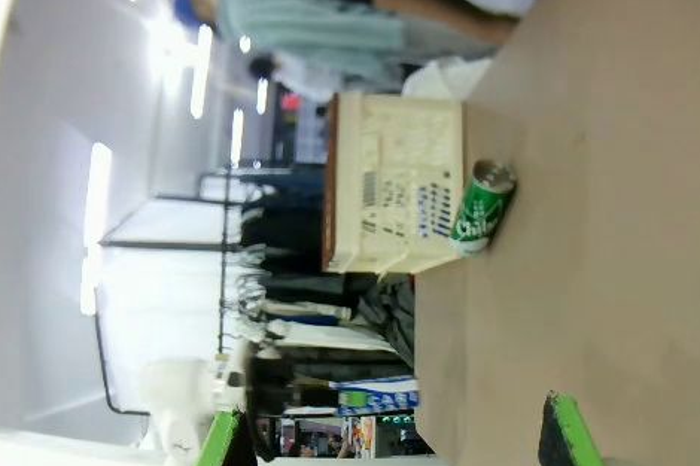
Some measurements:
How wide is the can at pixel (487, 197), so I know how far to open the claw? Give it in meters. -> Around 0.051 meters.
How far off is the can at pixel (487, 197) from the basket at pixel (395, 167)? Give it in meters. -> Around 0.227 meters.
